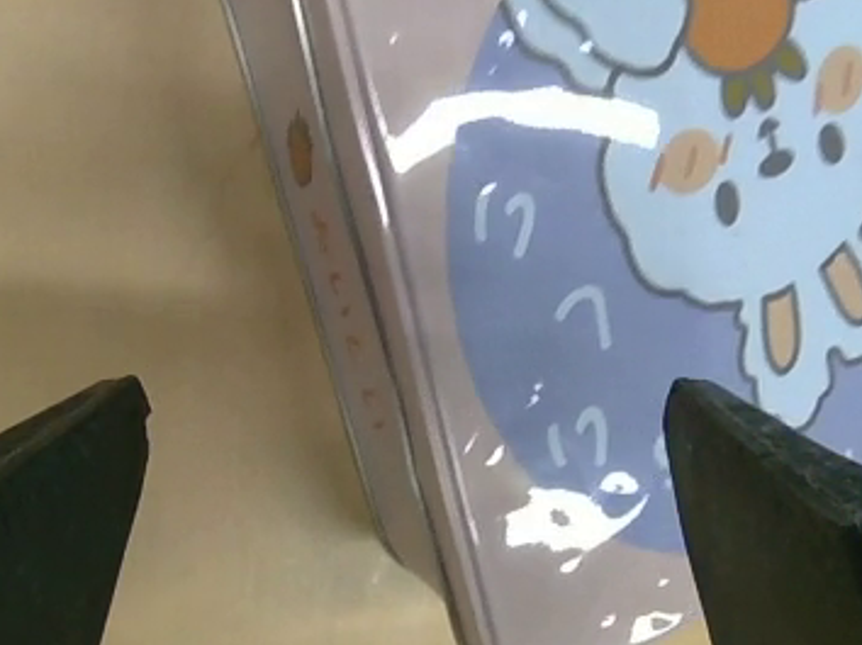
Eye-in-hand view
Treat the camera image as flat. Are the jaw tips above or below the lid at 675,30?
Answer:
below
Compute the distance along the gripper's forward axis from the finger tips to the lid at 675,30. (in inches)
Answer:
~3.0 in
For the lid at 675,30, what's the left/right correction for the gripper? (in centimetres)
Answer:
5.2 cm to the right
